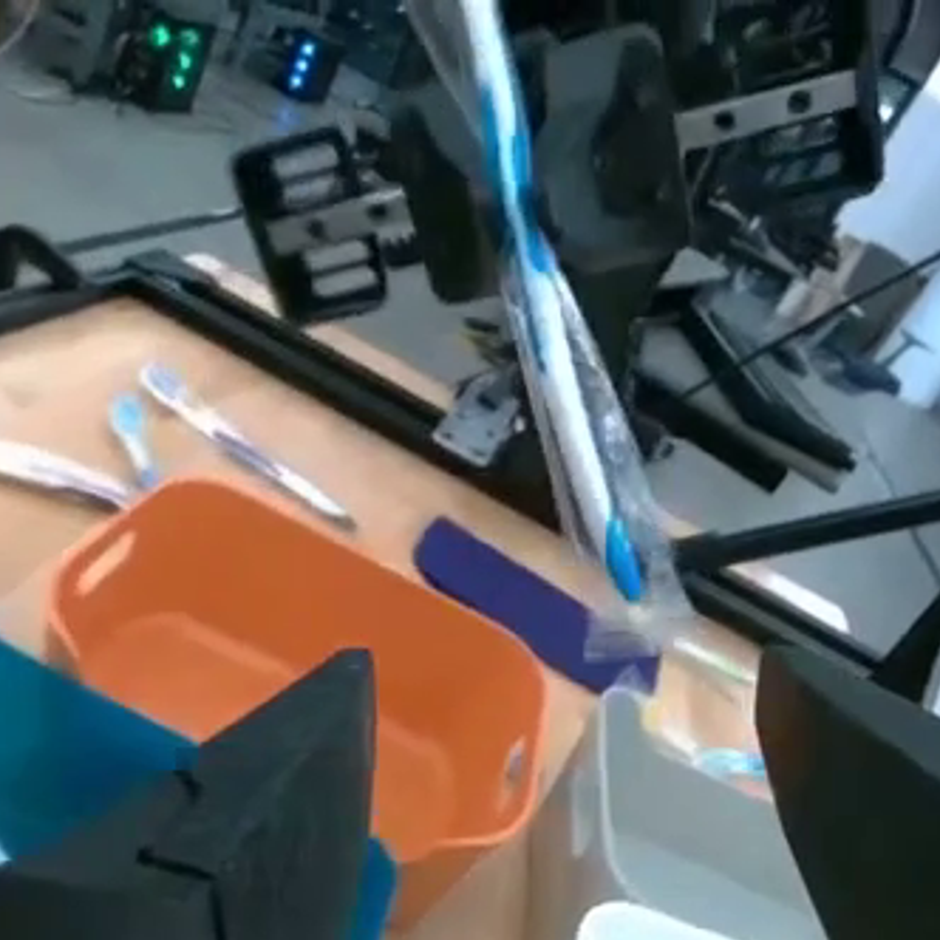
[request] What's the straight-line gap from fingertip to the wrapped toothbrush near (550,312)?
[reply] 10.6 cm.
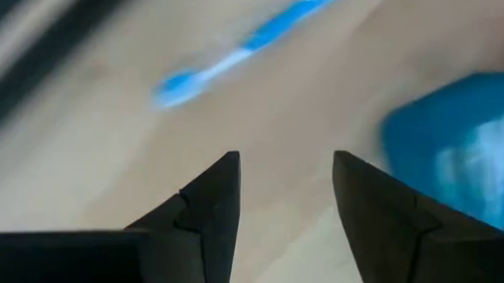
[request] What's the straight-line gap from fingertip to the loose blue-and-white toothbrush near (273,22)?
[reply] 12.3 cm.
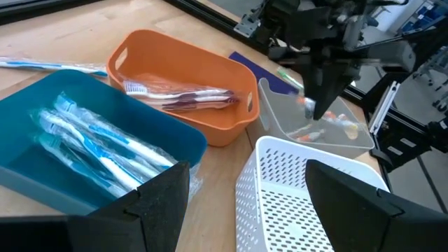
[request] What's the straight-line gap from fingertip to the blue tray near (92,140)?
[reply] 17.2 cm.
